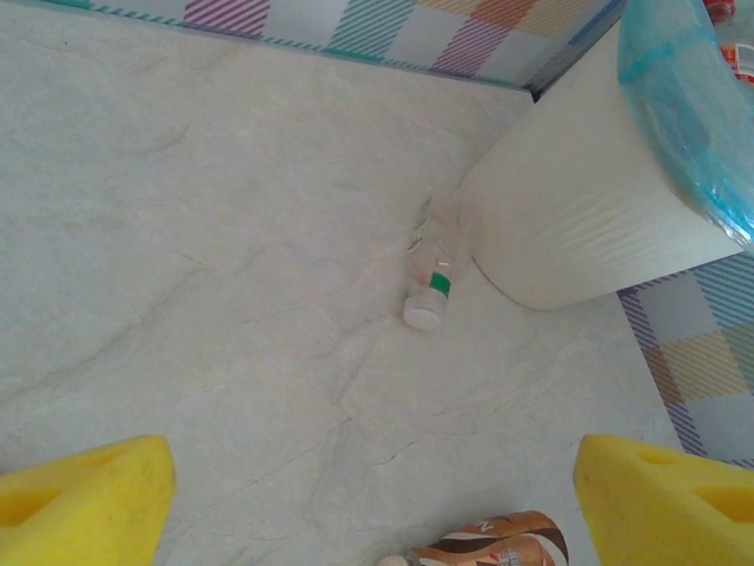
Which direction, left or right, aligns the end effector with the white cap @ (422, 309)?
Right
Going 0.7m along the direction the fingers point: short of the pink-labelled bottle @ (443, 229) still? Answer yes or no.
No
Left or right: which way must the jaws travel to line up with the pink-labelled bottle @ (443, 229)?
Right
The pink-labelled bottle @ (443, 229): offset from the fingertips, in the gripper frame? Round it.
Right by 0.08m, down by 0.09m, forward by 0.41m
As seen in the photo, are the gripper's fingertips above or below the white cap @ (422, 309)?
Below
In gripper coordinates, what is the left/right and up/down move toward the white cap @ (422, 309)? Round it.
Right by 0.05m, down by 0.14m
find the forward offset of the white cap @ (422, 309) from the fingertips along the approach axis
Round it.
About 0.32m
